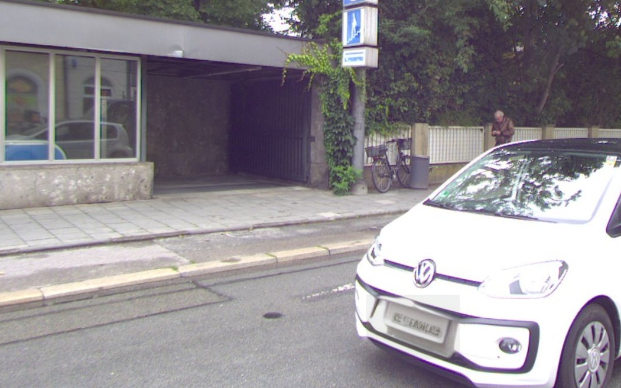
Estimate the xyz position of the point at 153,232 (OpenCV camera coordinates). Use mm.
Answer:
(-2016, 471, 7911)

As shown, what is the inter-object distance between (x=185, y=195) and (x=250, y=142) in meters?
3.96

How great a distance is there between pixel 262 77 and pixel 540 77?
8134 millimetres

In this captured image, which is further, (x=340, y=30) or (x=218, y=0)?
(x=218, y=0)

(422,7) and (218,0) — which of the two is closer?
(422,7)

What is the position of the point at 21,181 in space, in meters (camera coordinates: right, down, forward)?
(-4.37, -0.21, 9.40)

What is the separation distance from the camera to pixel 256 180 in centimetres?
1371

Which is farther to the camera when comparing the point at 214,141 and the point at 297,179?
the point at 214,141

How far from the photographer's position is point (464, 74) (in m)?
14.3

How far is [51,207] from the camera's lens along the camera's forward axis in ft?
31.0

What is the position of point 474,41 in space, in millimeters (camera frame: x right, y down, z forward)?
(4140, -3690, 14209)

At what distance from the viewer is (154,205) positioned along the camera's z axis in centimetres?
1005

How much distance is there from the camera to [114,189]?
10.2 meters

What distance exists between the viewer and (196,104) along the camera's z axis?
49.5ft

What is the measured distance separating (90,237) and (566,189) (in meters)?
5.64

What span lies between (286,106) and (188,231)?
5.77m

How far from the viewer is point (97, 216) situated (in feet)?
29.3

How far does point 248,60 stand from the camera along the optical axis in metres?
10.8

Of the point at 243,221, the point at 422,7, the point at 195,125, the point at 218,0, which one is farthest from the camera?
the point at 195,125

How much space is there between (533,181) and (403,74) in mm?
8370

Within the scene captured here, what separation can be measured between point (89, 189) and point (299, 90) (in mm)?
4828

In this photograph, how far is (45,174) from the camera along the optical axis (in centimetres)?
958

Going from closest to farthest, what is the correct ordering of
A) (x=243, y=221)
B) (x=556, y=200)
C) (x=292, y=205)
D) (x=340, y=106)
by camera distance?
(x=556, y=200) → (x=243, y=221) → (x=292, y=205) → (x=340, y=106)
